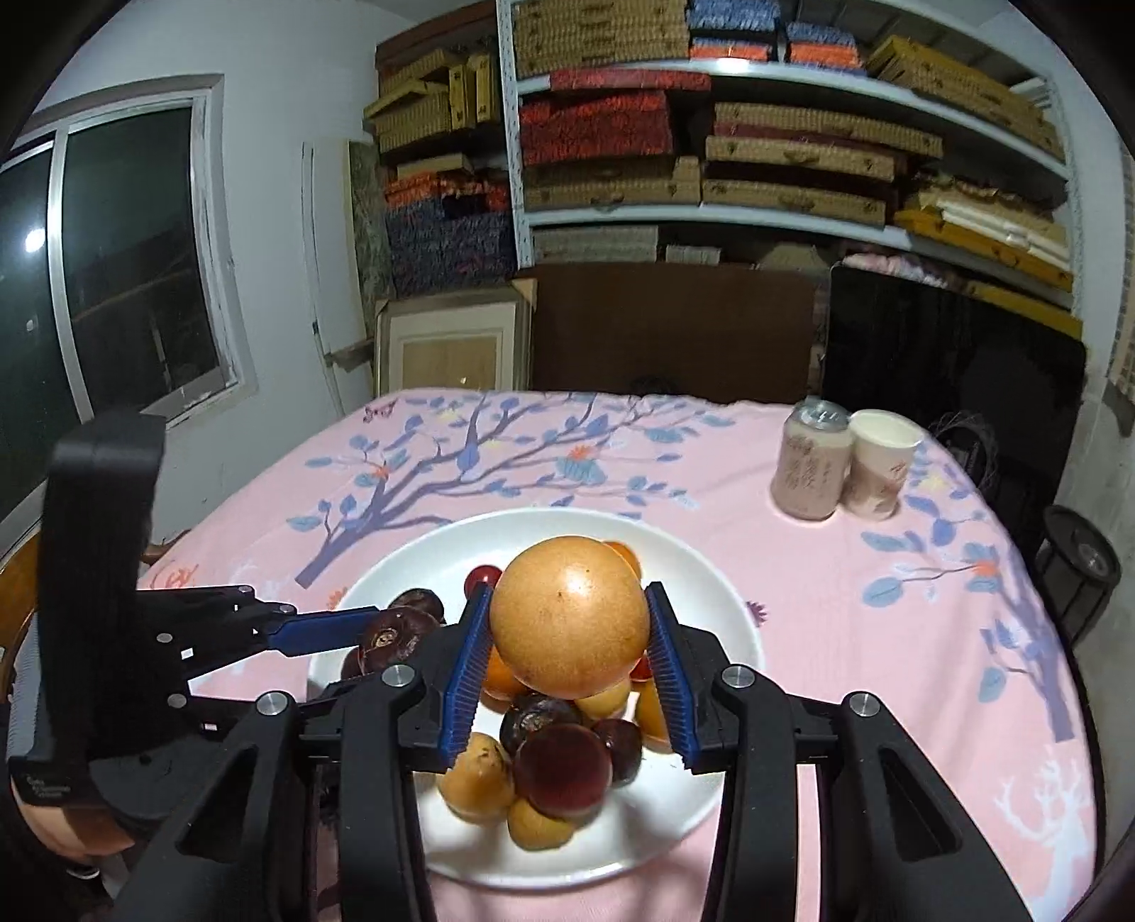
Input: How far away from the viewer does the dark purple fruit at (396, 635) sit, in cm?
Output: approximately 17.2 centimetres
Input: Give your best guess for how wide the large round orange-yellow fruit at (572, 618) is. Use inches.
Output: approximately 1.6 inches
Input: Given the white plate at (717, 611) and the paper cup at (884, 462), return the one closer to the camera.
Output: the white plate
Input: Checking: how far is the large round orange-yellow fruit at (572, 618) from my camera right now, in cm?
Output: approximately 10.1 centimetres
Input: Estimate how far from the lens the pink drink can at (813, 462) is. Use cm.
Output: approximately 31.9 centimetres
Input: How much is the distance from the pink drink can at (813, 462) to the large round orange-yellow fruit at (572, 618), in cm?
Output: approximately 29.9 centimetres
